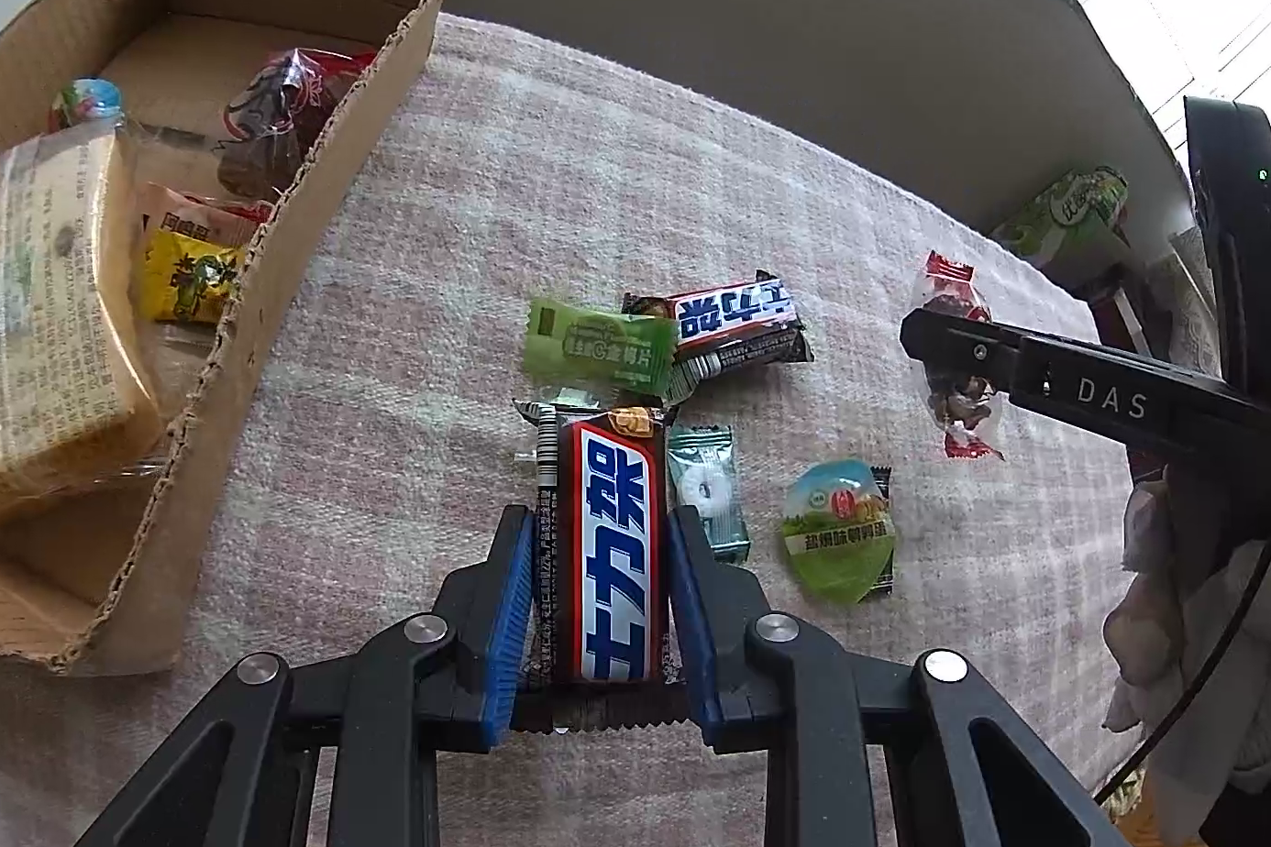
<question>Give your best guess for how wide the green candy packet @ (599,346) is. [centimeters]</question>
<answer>2.4 cm.</answer>
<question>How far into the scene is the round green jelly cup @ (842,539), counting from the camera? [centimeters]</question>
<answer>17.6 cm.</answer>
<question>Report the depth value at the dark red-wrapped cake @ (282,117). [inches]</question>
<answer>5.5 in.</answer>
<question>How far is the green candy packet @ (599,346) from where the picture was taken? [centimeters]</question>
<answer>17.7 cm.</answer>
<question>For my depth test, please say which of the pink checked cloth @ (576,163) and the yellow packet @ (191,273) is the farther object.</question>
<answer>The pink checked cloth.</answer>
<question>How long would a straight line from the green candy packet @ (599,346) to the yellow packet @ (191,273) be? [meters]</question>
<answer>0.130 m.</answer>
